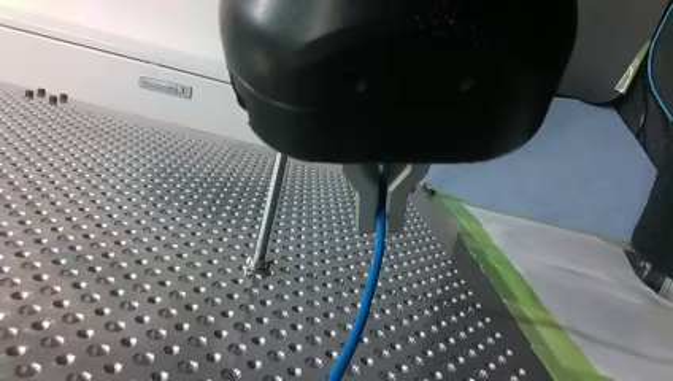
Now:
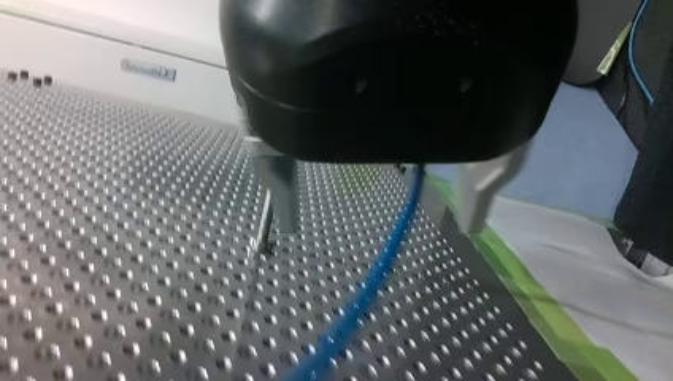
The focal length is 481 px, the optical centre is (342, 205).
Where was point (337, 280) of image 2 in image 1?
[332, 300]
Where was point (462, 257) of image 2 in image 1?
[466, 280]
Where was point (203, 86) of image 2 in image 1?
[219, 104]
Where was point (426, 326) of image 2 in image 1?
[421, 350]
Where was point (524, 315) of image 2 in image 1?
[526, 340]
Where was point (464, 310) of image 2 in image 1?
[463, 334]
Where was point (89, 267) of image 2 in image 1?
[81, 284]
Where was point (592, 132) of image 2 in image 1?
[610, 152]
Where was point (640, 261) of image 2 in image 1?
[658, 285]
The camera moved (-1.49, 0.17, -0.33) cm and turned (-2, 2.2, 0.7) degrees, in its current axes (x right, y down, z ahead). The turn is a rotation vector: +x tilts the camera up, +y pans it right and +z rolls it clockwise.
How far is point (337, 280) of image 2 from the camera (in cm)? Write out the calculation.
Match in image 1: (332, 300)
Lens distortion: small
Corrected for the turn = (332, 300) rotated by (2, -2.2, -0.7) degrees = (315, 283)
Parallax in x = 315 - 337 = -22 px
Pixels from centre = 315 - 342 = -27 px
Depth = (focal length · move right - pixels from centre · move ahead) / parallax = (481 · (-1.49) - (-27) · (-0.33)) / (-22) = (-716.69 - 8.91) / (-22) = -725.6 / (-22) = 33.0 cm
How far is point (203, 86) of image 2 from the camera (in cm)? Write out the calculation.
Match in image 1: (219, 104)
Lens distortion: small
Corrected for the turn = (219, 104) rotated by (2, -2.2, -0.7) degrees = (197, 87)
Parallax in x = 197 - 203 = -6 px, too small to triangulate
Estimated depth ≈ 110.1 cm
